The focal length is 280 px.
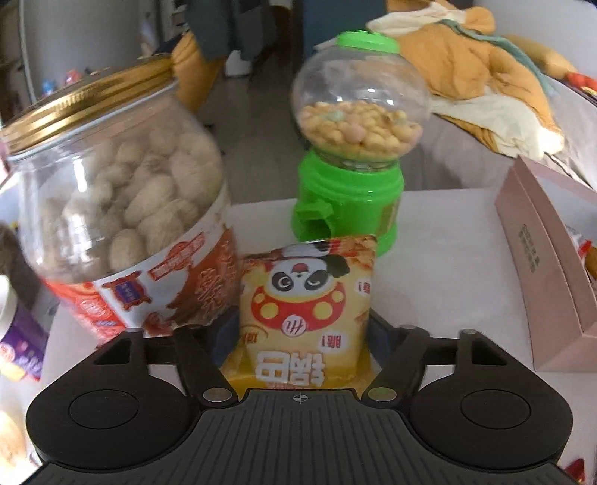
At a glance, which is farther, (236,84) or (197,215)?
(236,84)

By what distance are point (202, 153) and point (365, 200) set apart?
0.325ft

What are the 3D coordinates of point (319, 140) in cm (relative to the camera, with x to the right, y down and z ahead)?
(1.1, -5.9, 14.8)

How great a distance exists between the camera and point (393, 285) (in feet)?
0.58

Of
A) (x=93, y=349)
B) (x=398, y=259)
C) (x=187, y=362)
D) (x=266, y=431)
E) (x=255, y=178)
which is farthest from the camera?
(x=255, y=178)

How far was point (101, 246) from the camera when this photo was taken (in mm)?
84

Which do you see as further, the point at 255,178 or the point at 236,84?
the point at 236,84

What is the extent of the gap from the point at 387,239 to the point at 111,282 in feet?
0.56

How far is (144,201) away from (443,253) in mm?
203

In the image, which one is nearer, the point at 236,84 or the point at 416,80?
the point at 416,80

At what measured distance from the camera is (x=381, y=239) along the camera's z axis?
0.19 m

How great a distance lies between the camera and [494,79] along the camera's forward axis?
566 mm

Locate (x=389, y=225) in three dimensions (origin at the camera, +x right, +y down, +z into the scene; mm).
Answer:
(63, -15, 189)

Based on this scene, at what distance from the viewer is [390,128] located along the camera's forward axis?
0.455 ft

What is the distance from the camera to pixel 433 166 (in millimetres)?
561

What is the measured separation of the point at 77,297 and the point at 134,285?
1.16 inches

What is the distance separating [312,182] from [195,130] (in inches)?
3.20

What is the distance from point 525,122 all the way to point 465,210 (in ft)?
1.78

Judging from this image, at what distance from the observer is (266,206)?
0.762ft

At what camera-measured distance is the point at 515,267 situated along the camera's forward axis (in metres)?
0.19

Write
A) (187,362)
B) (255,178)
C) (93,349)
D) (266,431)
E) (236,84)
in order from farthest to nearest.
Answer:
(236,84)
(255,178)
(93,349)
(187,362)
(266,431)

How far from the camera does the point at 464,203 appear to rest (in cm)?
24.8

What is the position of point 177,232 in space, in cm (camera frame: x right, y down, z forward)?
(-4.7, -0.5, 10.1)
